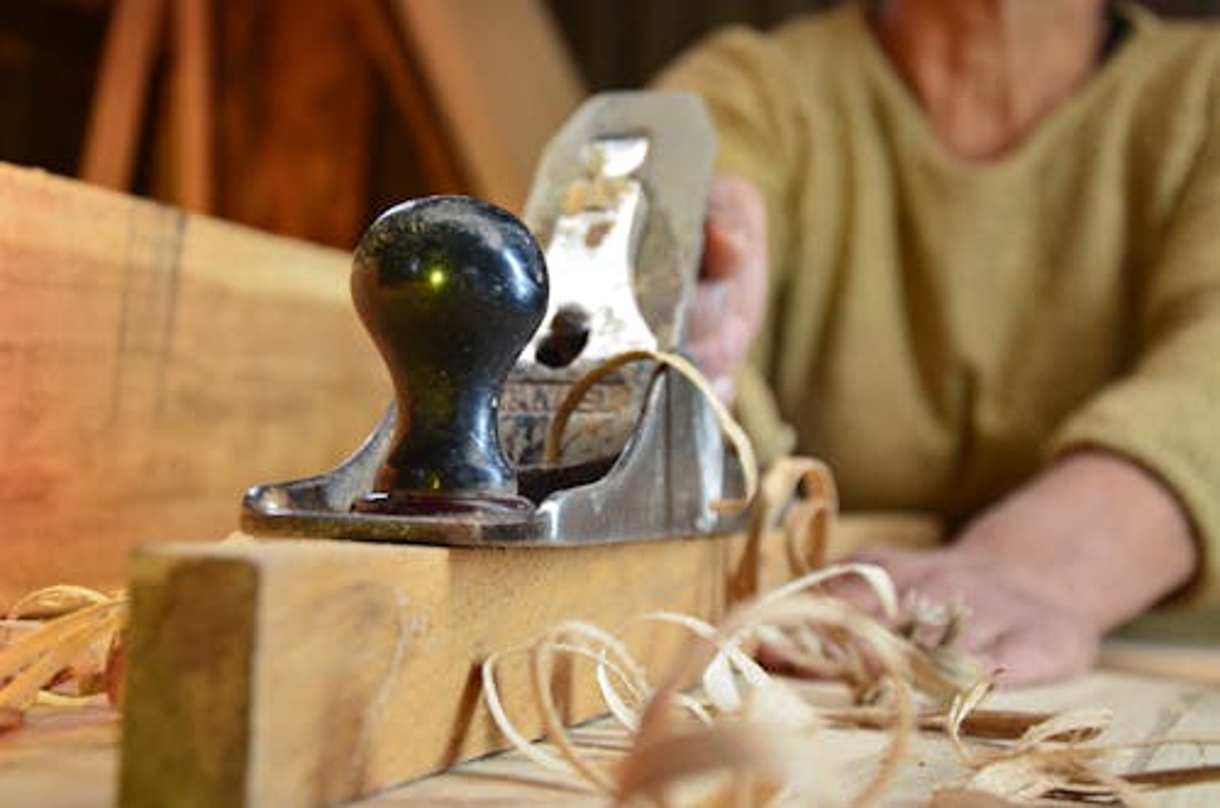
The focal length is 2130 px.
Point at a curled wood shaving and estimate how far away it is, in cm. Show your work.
Pixel: (696, 382)
Opposite edges: (572, 386), (752, 450)
Span in pixels = √((752 − 572)² + (450 − 386)²) = 191 px
Physical span ≈ 4.9 cm
Distance from the camera = focal length × physical span ÷ span in pixels = 2130 × 4.9 ÷ 191 = 54.6 cm
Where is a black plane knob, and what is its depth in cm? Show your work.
Pixel: (447, 347)
Opposite edges: (442, 513), (452, 196)
Span in pixels = √((452 − 442)² + (513 − 196)²) = 317 px
Physical span ≈ 6.8 cm
Distance from the camera = focal length × physical span ÷ span in pixels = 2130 × 6.8 ÷ 317 = 45.7 cm
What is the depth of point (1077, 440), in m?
0.730
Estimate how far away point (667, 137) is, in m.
0.632
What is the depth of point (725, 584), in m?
0.591
